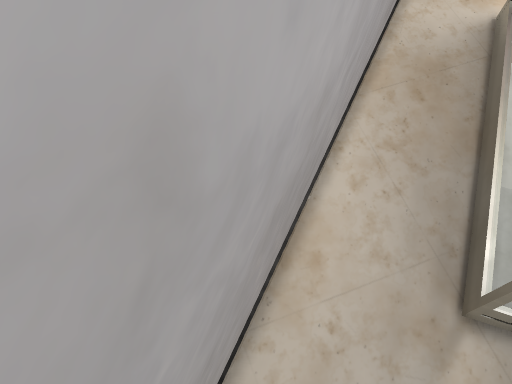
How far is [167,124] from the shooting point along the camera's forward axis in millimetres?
199

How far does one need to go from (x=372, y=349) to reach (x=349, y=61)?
0.724 meters

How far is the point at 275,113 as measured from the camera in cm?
41.0

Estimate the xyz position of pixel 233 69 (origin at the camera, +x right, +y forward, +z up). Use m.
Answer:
(-0.013, 0.252, 0.069)

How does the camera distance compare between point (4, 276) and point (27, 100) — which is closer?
point (27, 100)

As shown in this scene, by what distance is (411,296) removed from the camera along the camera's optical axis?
1211 mm

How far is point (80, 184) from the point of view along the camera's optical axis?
5.99 inches

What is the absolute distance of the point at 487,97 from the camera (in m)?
1.536

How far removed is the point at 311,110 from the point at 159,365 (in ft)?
1.329

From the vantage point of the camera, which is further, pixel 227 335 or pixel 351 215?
pixel 351 215

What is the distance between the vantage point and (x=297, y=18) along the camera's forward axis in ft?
1.126

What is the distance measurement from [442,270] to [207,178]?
113.0 centimetres

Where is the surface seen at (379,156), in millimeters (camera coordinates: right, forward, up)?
(393, 1414, 113)

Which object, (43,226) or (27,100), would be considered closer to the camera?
(27,100)

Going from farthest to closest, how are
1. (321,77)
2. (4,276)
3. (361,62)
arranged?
(361,62) → (321,77) → (4,276)

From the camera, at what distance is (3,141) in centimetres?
11.1

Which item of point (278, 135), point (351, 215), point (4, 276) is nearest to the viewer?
point (4, 276)

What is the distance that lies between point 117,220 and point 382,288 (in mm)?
1134

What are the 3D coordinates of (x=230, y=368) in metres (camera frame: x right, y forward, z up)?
(-0.062, 1.083, -0.430)

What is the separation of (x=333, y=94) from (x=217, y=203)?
56.7 centimetres

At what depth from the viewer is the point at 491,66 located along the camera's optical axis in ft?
5.240

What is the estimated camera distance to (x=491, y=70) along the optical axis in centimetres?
158.3

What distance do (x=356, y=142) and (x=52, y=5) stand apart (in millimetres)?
1384
